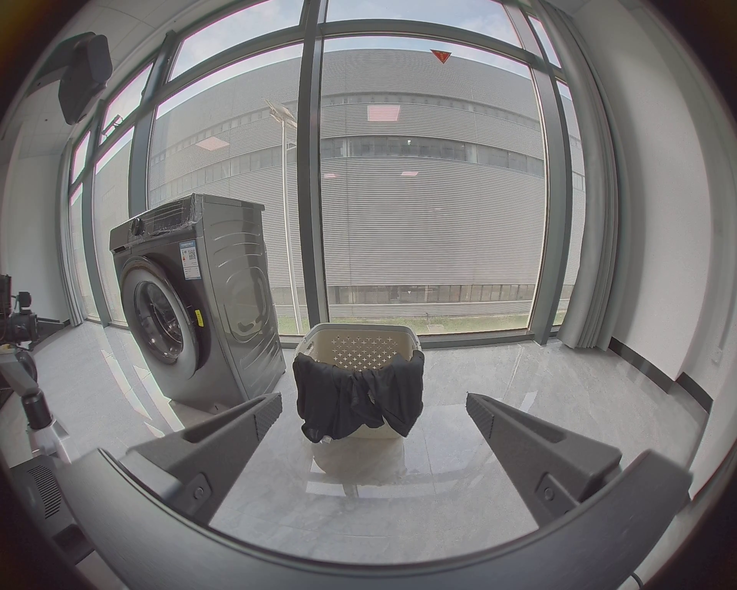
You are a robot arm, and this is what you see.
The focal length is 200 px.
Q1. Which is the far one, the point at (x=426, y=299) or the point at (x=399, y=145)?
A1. point at (x=426, y=299)

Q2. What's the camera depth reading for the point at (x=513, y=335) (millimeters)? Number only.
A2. 1164

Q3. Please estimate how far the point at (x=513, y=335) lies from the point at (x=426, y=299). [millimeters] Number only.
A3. 692

